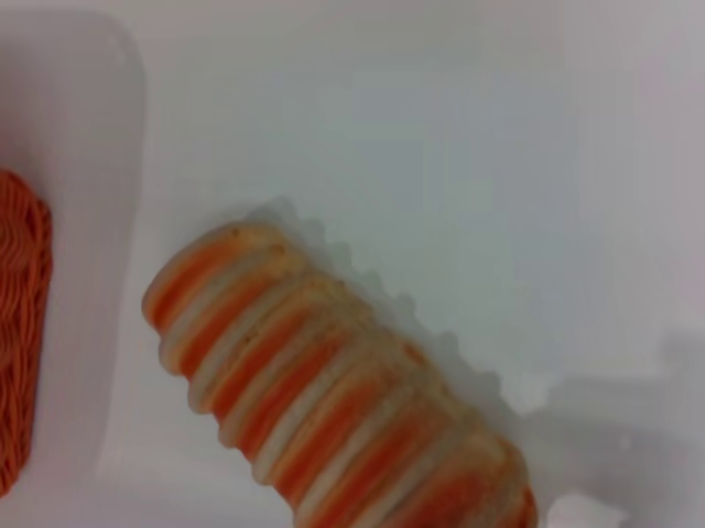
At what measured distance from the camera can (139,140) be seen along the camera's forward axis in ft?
0.843

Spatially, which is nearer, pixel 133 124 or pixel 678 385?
pixel 678 385

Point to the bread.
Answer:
(332, 407)

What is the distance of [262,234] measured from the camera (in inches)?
8.61

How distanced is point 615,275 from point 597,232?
0.043 ft

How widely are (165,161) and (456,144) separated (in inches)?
4.42

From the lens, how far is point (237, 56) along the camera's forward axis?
239mm

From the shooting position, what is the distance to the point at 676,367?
0.185m

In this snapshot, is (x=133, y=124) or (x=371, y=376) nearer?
(x=371, y=376)

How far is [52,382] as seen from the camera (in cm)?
27.6

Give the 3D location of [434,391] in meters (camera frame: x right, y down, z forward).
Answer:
(0.021, 0.036, 0.192)

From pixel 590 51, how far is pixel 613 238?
0.177 ft

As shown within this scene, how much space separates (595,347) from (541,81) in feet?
0.260

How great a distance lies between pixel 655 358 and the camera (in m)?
0.187

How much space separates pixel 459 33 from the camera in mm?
207

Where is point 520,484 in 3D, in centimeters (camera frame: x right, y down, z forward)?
(4.5, 6.1, 18.6)

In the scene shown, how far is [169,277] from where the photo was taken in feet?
0.692

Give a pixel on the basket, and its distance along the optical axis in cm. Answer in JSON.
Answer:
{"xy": [22, 329], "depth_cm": 25.8}
